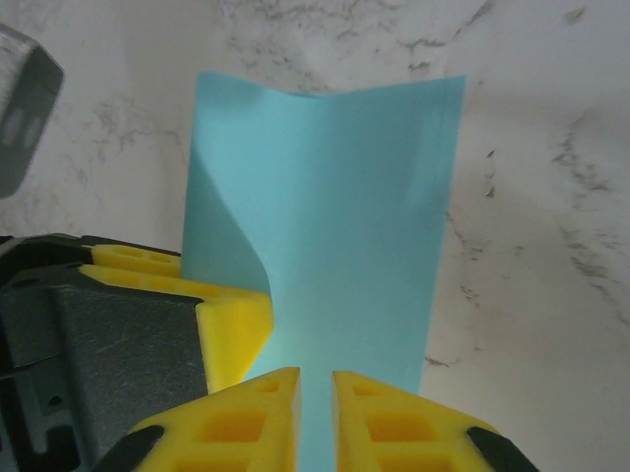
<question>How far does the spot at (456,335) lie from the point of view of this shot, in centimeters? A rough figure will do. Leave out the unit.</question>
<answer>11</answer>
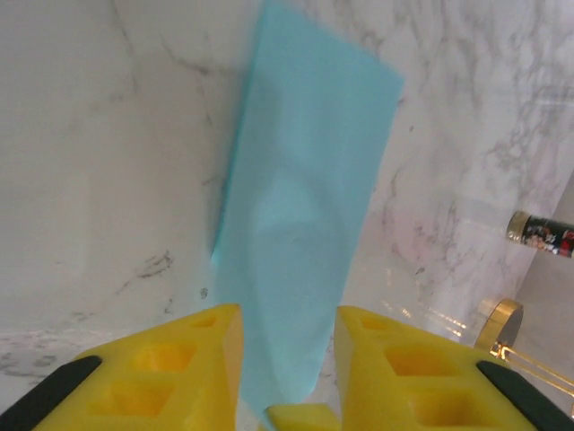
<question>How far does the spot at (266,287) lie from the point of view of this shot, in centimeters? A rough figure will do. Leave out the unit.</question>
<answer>17</answer>
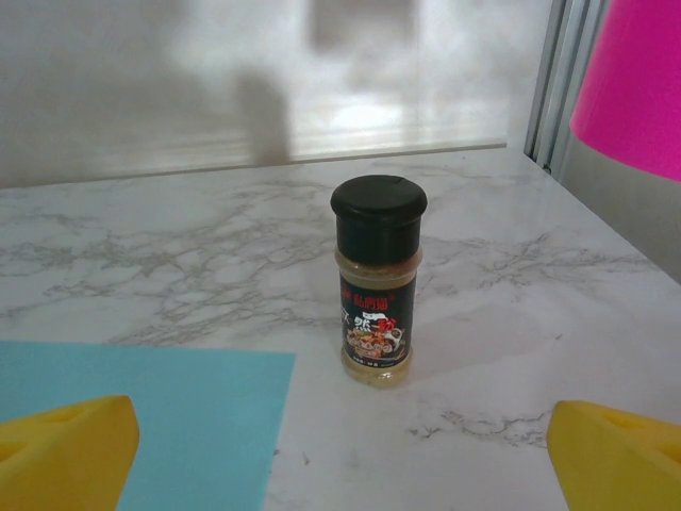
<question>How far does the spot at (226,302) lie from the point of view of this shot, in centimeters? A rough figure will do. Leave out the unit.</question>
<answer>29</answer>
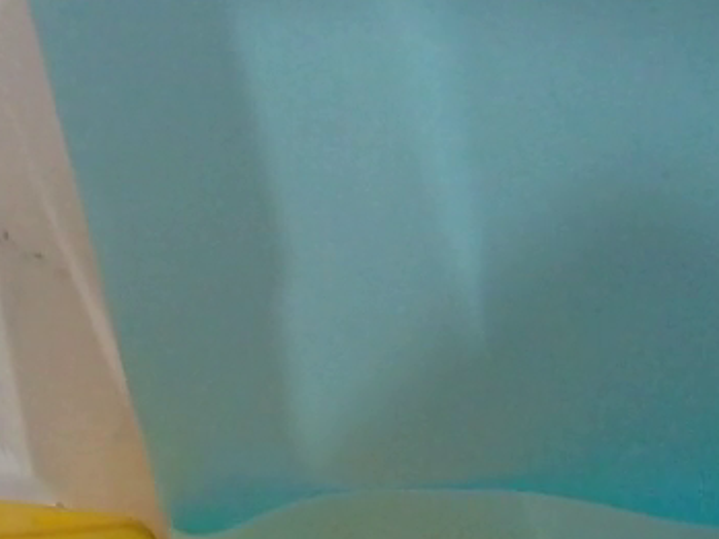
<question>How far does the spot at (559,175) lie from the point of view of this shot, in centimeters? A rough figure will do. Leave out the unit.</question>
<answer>6</answer>
